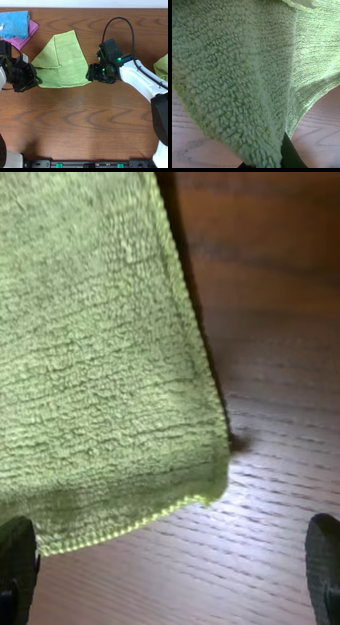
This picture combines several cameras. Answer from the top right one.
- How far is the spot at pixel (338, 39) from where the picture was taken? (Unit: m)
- 0.227m, roughly.
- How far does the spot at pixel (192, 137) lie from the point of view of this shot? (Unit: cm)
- I'd say 20.3cm.
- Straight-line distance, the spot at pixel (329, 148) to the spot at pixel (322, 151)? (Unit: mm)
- Around 36mm, point to point.
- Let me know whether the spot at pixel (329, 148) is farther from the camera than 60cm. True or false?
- False.
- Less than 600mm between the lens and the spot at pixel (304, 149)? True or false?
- True.
